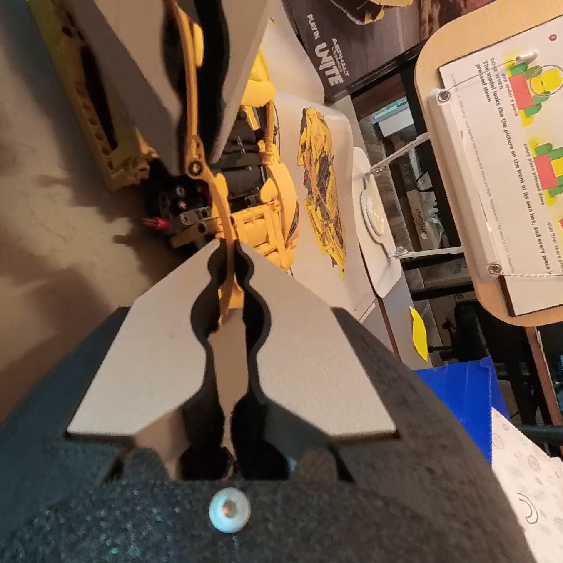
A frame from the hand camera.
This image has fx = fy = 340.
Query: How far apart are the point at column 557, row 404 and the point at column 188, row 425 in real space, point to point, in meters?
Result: 1.989 m
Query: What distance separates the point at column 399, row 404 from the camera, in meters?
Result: 0.073 m
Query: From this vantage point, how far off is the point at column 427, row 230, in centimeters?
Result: 381.6 cm
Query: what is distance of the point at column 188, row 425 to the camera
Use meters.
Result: 0.068 m
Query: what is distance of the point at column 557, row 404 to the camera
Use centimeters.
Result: 160.8 cm
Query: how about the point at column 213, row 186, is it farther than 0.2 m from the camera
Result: no
